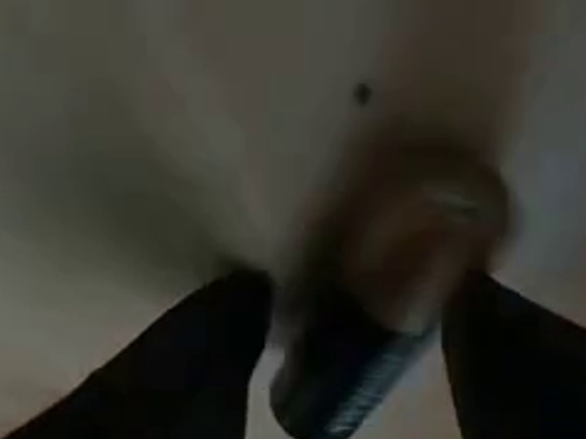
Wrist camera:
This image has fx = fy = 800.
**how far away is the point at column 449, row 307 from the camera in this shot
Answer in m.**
0.104 meters

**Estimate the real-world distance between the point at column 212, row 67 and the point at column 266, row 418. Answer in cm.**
7.7 centimeters

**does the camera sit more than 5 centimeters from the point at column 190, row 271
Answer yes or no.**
Yes

